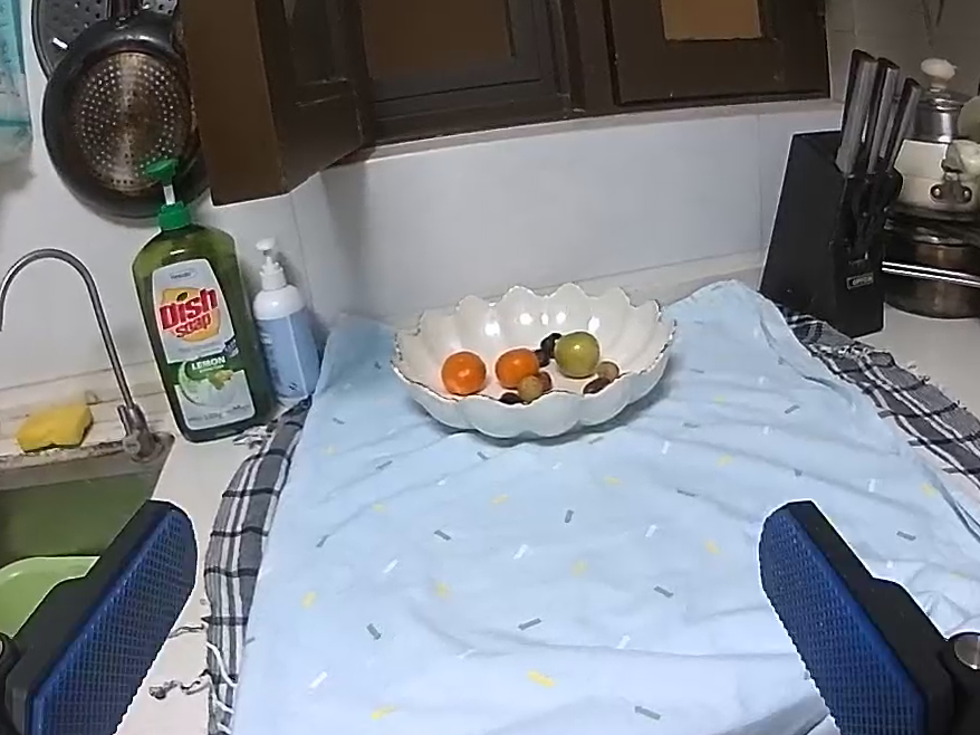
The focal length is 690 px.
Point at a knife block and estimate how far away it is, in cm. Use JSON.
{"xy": [823, 264], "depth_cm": 71.8}
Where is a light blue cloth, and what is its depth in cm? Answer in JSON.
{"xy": [519, 667], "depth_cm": 36.6}
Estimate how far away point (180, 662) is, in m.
0.392
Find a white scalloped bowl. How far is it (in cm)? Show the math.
Location: (631, 334)
Edge pixels: (393, 368), (668, 355)
Size in pixels = √((668 - 393)² + (368 - 355)²) = 275 px
True size ≈ 27.7 cm
Distance = focal length · true size / size in pixels = 690 · 27.7 / 275 = 69.5 cm
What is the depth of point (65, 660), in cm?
6.8
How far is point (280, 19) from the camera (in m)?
0.476
